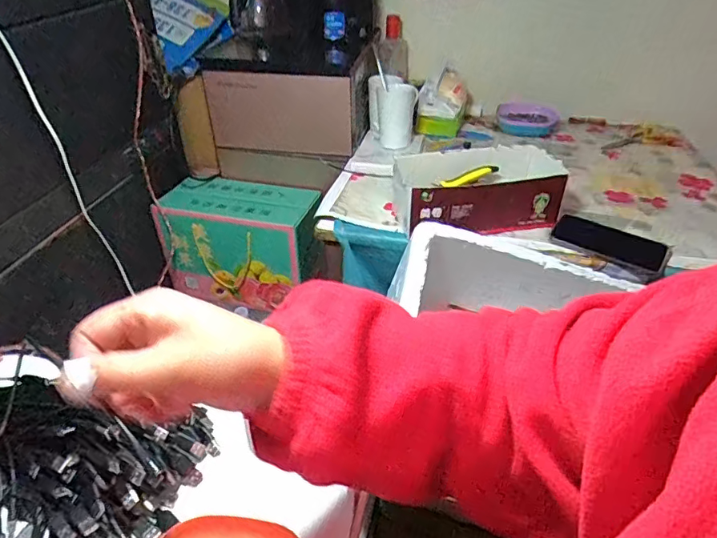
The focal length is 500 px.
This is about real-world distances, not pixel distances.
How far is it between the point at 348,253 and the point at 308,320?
1.789ft

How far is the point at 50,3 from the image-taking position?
76.2cm

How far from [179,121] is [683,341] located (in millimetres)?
1089

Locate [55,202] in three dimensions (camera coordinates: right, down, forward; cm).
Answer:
(-47.0, -10.3, 77.6)

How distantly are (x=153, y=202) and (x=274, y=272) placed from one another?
0.924 feet

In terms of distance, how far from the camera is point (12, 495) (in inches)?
18.61

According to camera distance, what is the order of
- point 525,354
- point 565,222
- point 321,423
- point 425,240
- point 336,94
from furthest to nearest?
point 336,94 > point 565,222 > point 425,240 > point 525,354 > point 321,423

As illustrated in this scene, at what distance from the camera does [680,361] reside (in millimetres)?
226

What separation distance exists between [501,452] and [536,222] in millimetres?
535

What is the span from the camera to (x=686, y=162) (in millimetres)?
1048

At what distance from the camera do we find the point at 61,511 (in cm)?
45.7

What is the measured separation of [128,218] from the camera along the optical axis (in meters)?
0.99

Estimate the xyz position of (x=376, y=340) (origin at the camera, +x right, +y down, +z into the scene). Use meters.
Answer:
(0.011, 0.045, 0.311)

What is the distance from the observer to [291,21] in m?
1.05

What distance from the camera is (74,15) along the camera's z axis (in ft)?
2.62

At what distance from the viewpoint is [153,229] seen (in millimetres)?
1048

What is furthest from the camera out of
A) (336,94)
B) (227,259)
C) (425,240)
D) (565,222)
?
(227,259)

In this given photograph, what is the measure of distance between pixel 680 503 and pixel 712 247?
71.2 centimetres

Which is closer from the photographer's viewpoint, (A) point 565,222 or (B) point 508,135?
(A) point 565,222

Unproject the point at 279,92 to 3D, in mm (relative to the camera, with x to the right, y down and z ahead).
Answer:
(-152, -339, 957)

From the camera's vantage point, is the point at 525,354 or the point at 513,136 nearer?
the point at 525,354

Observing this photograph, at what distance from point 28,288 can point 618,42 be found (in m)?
1.01
